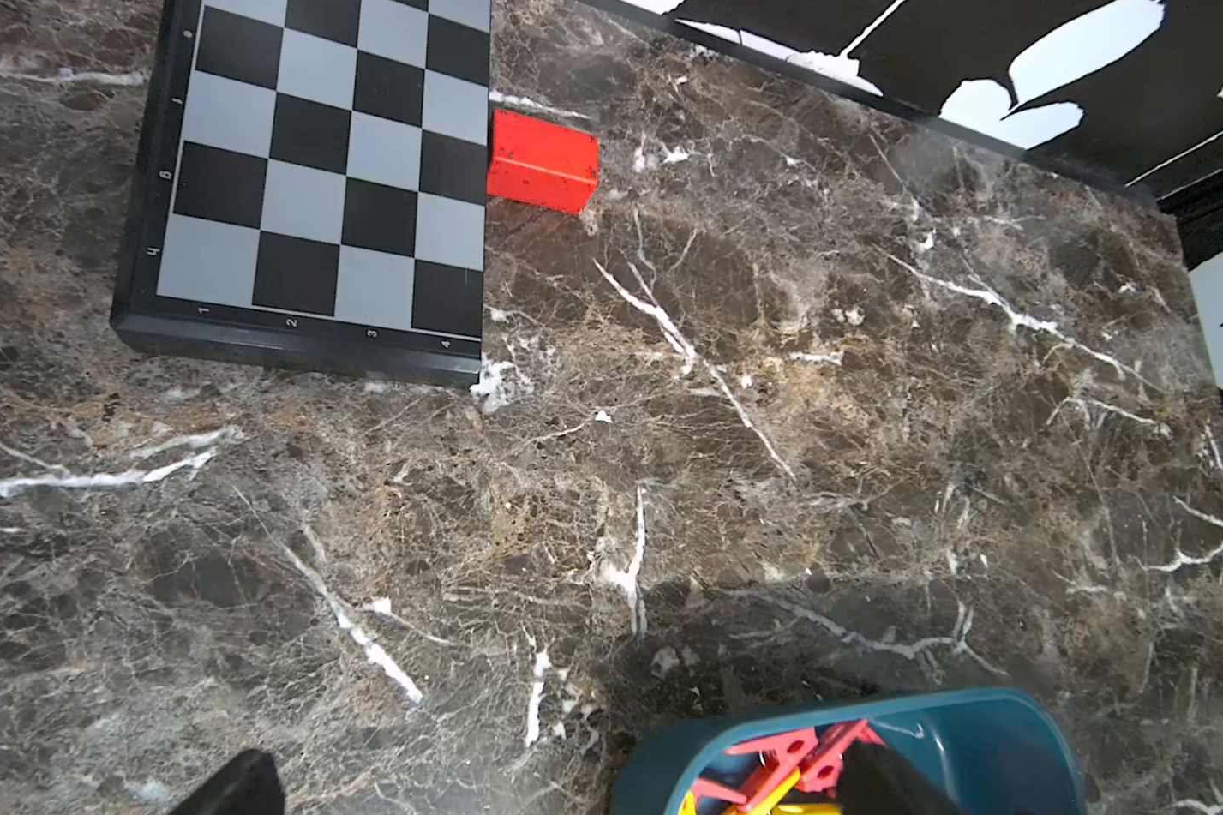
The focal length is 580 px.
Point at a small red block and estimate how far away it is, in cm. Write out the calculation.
Pixel: (547, 160)
Edge pixels: (492, 151), (598, 175)
Apparent size = √((598 - 492)² + (175 - 151)²) = 109 px
Actual size ≈ 5.7 cm
Depth = focal length × actual size / apparent size = 580 × 5.7 / 109 = 30.3 cm
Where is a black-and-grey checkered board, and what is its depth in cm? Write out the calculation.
Pixel: (324, 217)
Edge pixels: (182, 130), (486, 141)
Apparent size = √((486 - 182)² + (141 - 130)²) = 304 px
Actual size ≈ 13.0 cm
Depth = focal length × actual size / apparent size = 580 × 13.0 / 304 = 24.8 cm
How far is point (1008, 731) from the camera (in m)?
0.31
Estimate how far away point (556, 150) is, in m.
0.30
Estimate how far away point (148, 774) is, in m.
0.21
